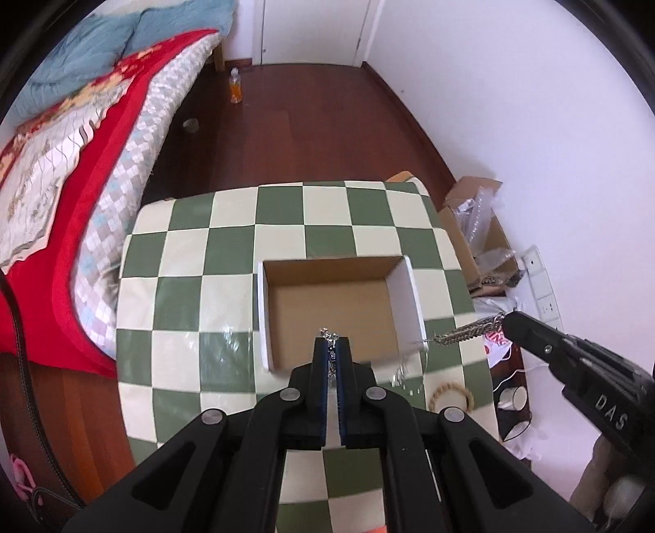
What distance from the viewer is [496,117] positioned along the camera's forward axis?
67.2cm

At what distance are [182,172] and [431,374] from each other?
3.842ft

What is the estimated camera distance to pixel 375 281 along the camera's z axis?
1.170ft

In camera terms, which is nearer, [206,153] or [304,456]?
[304,456]

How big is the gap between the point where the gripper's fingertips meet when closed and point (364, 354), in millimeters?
202

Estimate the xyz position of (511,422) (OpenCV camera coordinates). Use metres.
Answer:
(0.726, 0.575, 0.678)

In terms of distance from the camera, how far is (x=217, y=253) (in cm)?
33.8

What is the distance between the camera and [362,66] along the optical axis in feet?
5.324

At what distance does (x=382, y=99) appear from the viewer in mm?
1400

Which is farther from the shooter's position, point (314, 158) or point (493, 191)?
point (314, 158)

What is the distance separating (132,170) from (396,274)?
55.7cm

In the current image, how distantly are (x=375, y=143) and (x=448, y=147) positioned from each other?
1.253 feet

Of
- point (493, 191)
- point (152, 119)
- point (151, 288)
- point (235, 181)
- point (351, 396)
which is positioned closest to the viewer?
point (351, 396)

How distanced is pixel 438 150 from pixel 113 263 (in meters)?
1.390

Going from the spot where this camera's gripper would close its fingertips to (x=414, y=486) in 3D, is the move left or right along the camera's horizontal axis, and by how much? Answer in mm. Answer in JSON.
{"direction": "right", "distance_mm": 21}

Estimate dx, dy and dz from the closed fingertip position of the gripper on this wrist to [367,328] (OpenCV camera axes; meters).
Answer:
(0.051, 0.032, 0.200)

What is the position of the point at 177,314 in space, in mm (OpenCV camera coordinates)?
(-206, 49, 295)

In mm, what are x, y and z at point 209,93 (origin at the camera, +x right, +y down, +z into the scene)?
(-794, -1231, 1193)

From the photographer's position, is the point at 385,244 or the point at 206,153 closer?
the point at 385,244

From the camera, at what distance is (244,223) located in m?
0.362

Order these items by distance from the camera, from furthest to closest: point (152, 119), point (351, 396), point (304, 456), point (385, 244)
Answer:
point (152, 119)
point (385, 244)
point (304, 456)
point (351, 396)

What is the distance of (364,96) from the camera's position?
138.0 cm

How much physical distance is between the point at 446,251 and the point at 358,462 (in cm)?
36.1

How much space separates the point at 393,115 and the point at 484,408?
5.301 ft

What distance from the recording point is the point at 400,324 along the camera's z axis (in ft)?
1.036

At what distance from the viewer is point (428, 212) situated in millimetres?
432

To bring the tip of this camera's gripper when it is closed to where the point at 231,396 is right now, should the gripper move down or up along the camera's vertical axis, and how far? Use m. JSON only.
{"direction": "down", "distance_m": 0.111}
